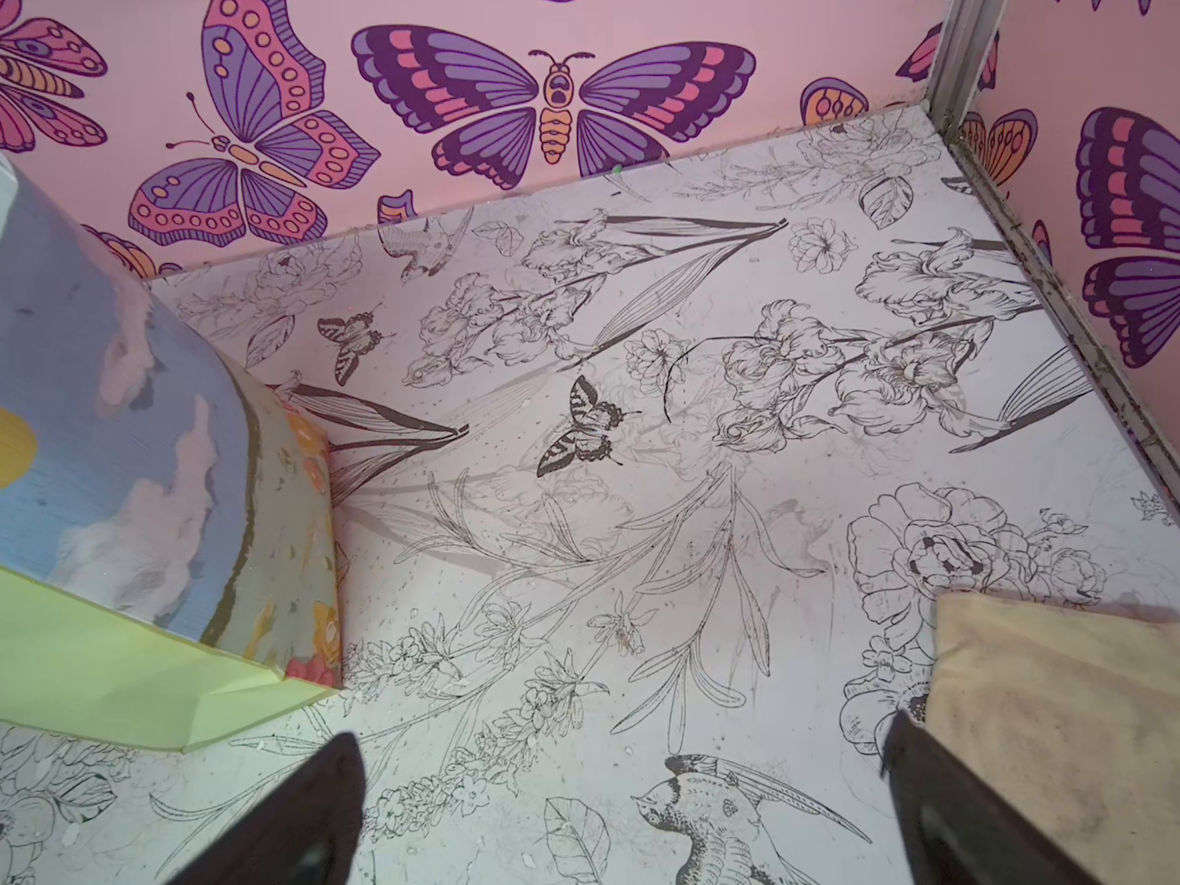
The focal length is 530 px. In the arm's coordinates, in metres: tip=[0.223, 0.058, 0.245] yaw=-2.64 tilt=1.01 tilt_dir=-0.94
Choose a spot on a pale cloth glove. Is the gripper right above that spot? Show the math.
Pale cloth glove: pixel (1067, 736)
Where the gripper would land: (711, 791)
Error right in the image: about 0.183 m
Error up in the image: about 0.023 m
Image right, in the arm's axes = (cos(yaw), sin(yaw)) = (cos(-2.64), sin(-2.64)) = (-0.877, -0.481)
Image up, in the arm's axes = (-sin(yaw), cos(yaw)) = (0.481, -0.877)
Move = error right * image right + error up * image up = 0.183 * (-0.877, -0.481) + 0.023 * (0.481, -0.877) = (-0.149, -0.108) m
Target = tip + move = (0.223, 0.058) + (-0.149, -0.108) = (0.074, -0.050) m
Length of the move = sqrt((-0.149)^2 + (-0.108)^2) = 0.184 m
Lined up (within 0.02 m)? 0.184 >= 0.02, so no
